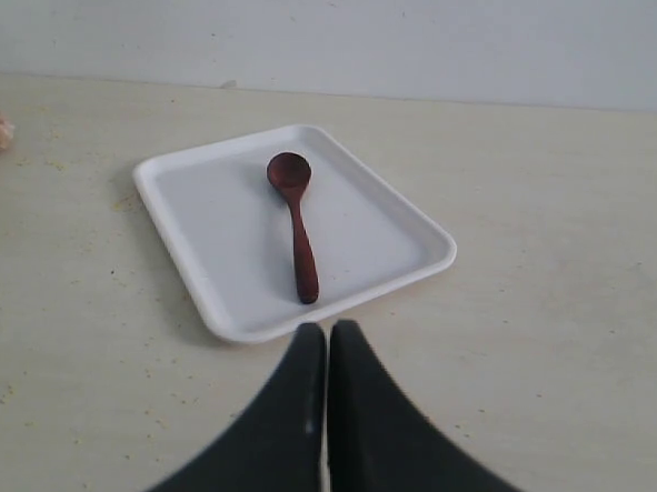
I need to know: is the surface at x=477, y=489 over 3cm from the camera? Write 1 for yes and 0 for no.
1

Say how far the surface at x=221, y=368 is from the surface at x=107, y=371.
roughly 6.8cm

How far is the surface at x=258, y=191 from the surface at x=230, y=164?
Roughly 5.6cm in a straight line.

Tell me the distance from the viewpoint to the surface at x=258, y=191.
The depth is 49.3cm.

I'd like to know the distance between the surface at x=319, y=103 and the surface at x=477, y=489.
Around 61.7cm, point to point.

